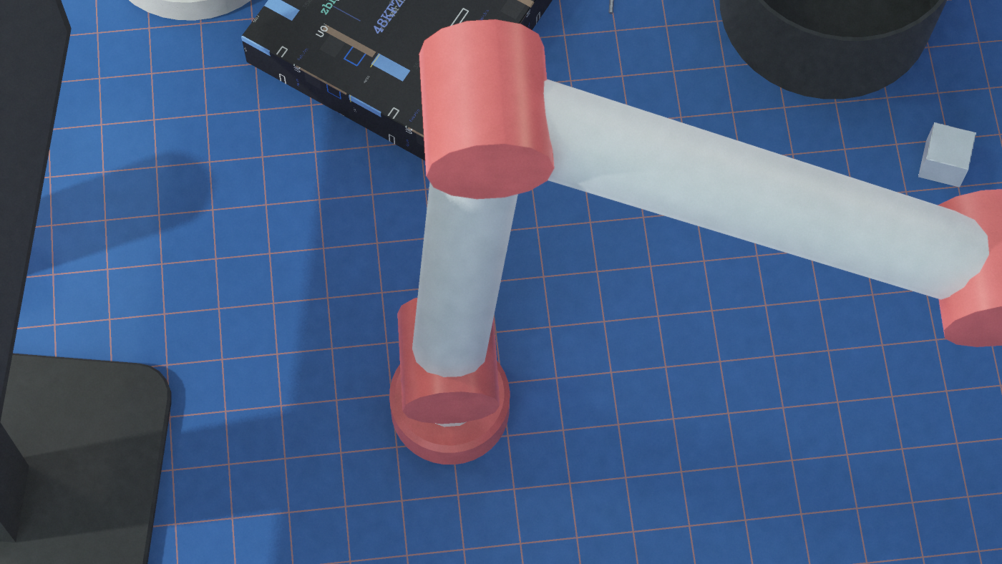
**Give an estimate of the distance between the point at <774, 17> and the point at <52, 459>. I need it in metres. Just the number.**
0.60

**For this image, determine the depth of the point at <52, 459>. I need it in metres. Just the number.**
1.46

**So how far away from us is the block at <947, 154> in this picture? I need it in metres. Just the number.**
1.53

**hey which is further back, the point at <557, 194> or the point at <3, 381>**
point at <557, 194>

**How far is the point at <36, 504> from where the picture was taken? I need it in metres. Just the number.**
1.45

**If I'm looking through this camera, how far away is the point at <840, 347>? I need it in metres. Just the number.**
1.51

